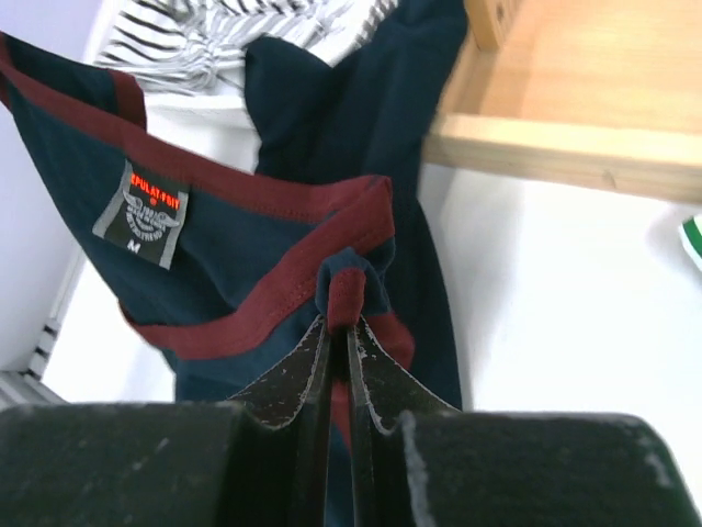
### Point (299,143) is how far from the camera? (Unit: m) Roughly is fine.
0.29 metres

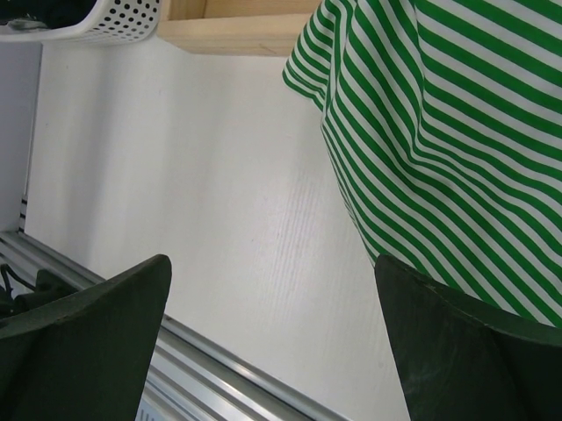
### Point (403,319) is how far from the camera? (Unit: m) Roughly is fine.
0.12 metres

